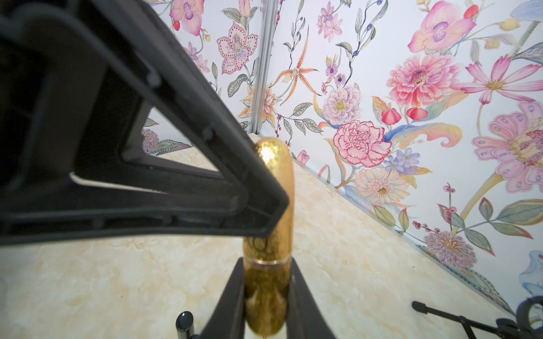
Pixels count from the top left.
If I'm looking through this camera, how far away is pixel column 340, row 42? Looks like 0.530 metres.
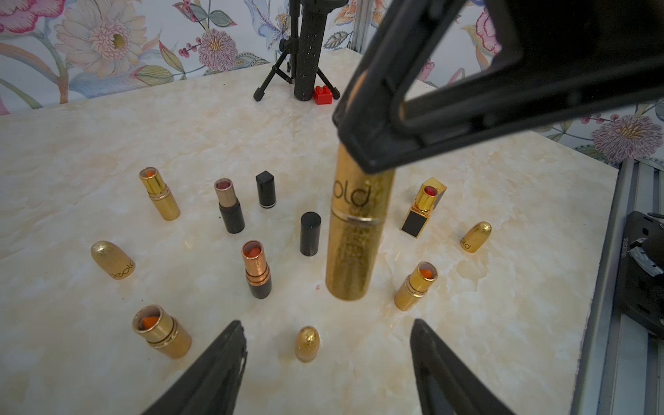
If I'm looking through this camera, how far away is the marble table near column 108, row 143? Looks like 0.336 metres.
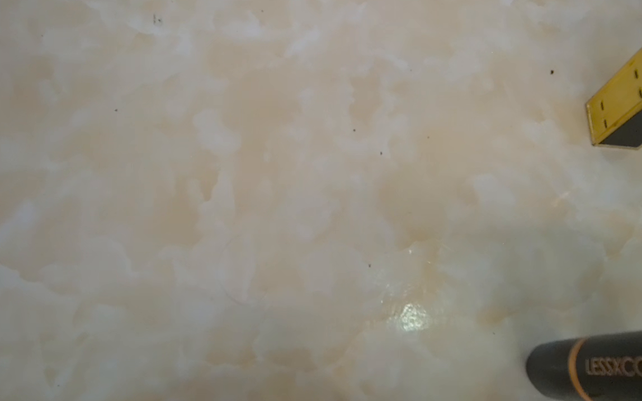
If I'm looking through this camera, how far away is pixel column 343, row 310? Looks like 0.147 metres.
